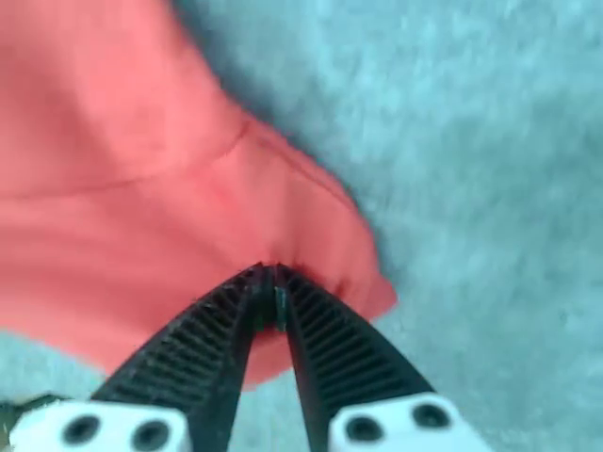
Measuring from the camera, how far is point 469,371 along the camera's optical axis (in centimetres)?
16.7

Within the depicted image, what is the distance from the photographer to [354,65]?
4.09 inches

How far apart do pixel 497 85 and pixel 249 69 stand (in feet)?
0.198

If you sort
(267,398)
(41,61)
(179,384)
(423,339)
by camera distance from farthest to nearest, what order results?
(267,398)
(423,339)
(41,61)
(179,384)

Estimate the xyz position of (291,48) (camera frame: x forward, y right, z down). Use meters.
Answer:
(0.104, -0.001, -0.042)

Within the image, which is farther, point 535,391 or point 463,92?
point 535,391

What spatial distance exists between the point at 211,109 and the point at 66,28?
39 millimetres

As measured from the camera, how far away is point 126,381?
0.279 ft

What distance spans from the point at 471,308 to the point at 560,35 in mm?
88

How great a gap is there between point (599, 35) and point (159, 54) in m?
0.100

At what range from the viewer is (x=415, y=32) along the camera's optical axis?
0.097 m

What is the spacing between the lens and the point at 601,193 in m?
0.112

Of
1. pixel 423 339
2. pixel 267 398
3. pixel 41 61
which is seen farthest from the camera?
pixel 267 398

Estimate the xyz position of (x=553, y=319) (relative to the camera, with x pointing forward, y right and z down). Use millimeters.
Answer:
(143, 86, 33)

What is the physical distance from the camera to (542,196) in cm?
11.6

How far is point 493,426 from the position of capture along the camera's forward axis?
0.187 metres

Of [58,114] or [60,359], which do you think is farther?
[60,359]

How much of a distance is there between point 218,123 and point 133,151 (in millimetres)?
28

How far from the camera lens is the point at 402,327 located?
0.520 feet

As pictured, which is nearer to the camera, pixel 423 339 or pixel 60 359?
pixel 423 339

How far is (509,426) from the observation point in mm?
185

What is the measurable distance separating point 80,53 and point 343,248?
88 millimetres

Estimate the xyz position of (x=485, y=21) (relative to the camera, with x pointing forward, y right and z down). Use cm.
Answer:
(9.3, 4.1, -4.3)
